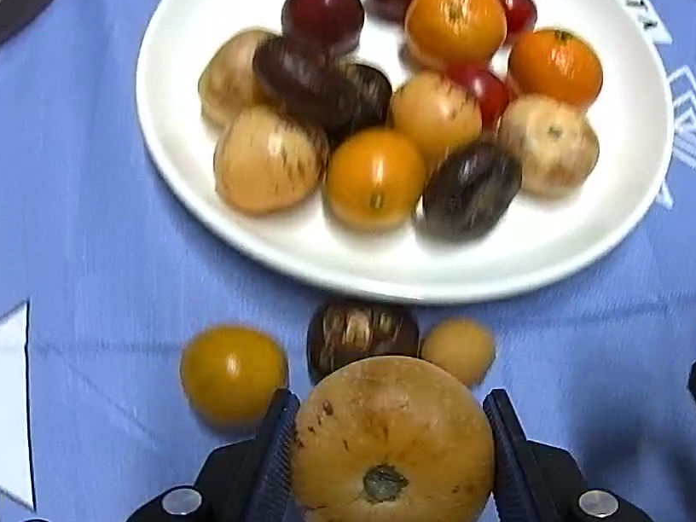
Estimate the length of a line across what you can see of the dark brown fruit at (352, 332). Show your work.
Physical size ≈ 4.0 cm
Opposite edges: (306, 345), (413, 317)
Size in pixels = √((413 − 306)² + (345 − 317)²) = 111 px
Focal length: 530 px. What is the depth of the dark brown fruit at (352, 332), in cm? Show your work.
Depth = focal length × physical size / size in pixels = 530 × 4.0 / 111 = 19.1 cm
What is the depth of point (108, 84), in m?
0.236
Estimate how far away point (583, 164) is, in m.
0.204
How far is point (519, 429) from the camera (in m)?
0.100
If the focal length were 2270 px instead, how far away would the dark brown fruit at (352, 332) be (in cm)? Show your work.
Depth = focal length × physical size / size in pixels = 2270 × 4.0 / 111 = 81.8 cm
